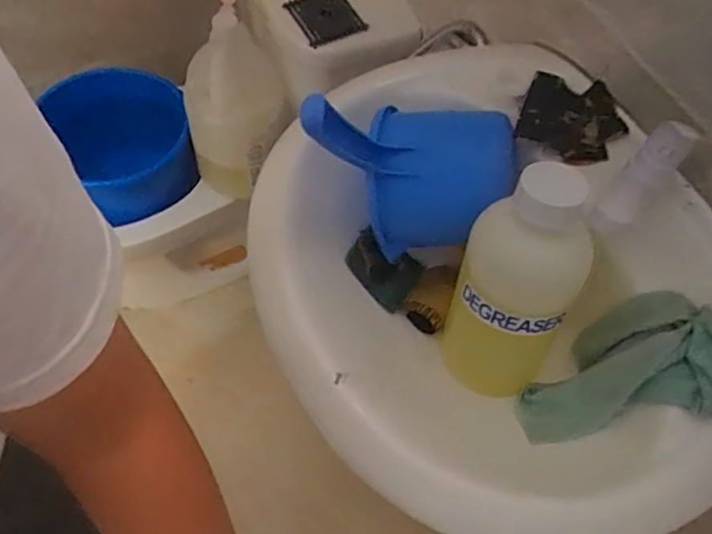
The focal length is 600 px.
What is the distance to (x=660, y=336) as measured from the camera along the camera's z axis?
47.8cm

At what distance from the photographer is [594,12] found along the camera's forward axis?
539 mm

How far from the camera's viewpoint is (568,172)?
0.428 metres

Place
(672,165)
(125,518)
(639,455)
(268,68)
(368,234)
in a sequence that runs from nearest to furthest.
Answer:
(125,518), (639,455), (672,165), (368,234), (268,68)

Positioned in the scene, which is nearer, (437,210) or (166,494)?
(166,494)

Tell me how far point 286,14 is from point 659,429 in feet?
2.219

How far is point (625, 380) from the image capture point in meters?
0.489

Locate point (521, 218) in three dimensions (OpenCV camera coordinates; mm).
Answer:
(121, -36, 439)

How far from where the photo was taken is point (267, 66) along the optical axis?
0.883 metres

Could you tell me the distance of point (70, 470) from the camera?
1.157 ft

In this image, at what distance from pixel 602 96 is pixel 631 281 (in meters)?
0.194

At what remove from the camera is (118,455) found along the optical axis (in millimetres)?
352

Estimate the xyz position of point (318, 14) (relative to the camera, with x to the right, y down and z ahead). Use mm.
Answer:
(-52, -348, 826)

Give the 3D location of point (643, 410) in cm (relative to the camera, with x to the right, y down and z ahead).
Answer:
(22.9, 11.5, 47.9)

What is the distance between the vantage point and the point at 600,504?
433 mm

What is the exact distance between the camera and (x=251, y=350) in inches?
50.64

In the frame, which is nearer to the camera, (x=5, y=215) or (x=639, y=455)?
(x=5, y=215)

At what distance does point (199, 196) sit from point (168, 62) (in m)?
0.351

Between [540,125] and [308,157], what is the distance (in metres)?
0.220

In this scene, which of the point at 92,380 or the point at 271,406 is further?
the point at 271,406

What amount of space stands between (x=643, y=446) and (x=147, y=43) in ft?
3.750

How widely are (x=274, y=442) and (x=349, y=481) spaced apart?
0.172 m

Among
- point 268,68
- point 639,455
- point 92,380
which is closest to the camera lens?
point 92,380
